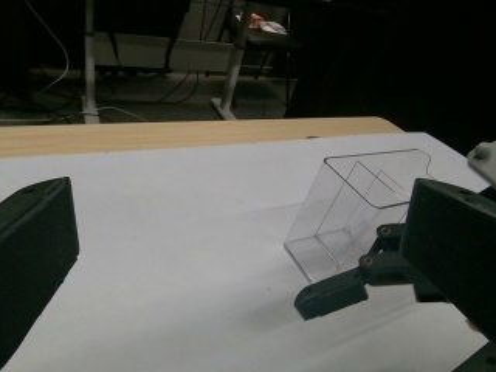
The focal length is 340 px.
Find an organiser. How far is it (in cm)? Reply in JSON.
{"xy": [354, 213], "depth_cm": 24.7}
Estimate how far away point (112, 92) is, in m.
1.89
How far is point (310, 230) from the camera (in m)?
0.29
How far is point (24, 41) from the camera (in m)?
1.27
